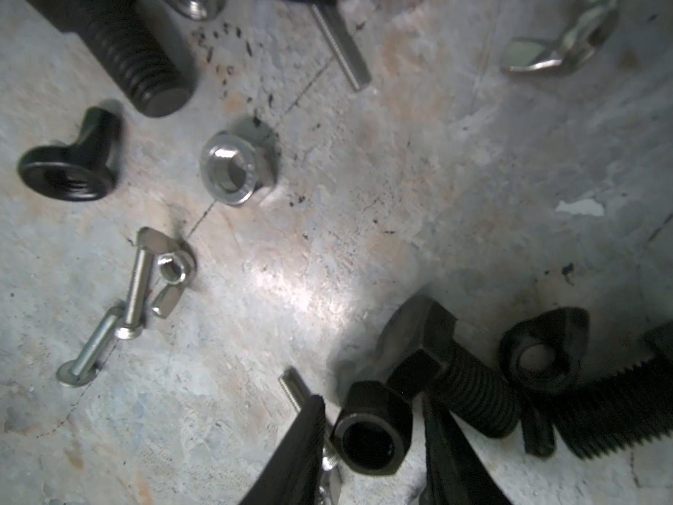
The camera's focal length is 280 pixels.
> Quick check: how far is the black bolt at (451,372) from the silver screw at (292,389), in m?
0.058 m
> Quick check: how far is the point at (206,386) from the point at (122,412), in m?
0.049 m
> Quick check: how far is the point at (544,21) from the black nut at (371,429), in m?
0.115 m
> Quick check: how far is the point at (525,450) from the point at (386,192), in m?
0.084 m
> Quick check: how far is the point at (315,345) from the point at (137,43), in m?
0.097 m
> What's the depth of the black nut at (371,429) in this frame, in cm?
9.1 cm
